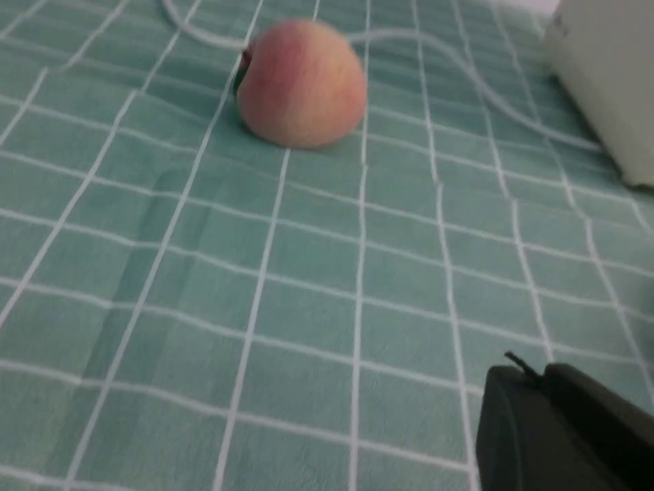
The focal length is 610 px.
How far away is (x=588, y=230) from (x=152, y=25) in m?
0.32

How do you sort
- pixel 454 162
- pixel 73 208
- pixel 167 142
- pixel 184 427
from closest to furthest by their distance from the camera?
pixel 184 427, pixel 73 208, pixel 167 142, pixel 454 162

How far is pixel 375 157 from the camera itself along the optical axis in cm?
39.6

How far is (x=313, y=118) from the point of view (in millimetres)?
333

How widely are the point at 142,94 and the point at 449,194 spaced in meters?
0.20

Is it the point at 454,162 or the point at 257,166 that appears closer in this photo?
the point at 257,166

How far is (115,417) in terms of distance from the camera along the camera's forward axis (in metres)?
0.20

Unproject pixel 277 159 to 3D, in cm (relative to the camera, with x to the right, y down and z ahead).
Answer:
(-2.9, -4.9, 35.4)

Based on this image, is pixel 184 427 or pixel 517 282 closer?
pixel 184 427

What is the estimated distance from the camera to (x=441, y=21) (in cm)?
62.8

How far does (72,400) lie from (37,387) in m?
0.01

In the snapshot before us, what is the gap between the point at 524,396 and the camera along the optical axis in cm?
10.3

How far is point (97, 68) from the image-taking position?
35.9 cm

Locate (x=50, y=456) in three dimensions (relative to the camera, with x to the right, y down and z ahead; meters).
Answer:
(-0.086, 0.066, 0.188)

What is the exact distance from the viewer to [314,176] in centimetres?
35.5

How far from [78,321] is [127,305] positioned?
2.0 cm

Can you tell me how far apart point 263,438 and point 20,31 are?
28.6 centimetres

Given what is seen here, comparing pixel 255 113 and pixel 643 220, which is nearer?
pixel 255 113

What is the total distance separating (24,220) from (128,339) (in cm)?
7.3

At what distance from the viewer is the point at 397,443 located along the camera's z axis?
240 millimetres

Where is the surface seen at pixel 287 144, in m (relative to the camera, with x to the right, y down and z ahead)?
(-0.022, -0.058, 0.352)

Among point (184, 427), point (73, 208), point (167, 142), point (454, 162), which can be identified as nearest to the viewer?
point (184, 427)

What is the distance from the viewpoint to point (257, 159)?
13.67 inches
